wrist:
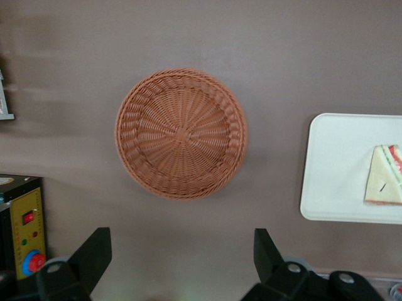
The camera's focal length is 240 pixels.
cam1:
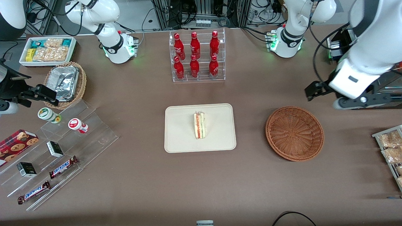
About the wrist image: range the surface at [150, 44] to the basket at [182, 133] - 21.4 centimeters
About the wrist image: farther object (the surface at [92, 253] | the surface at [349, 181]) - the surface at [349, 181]
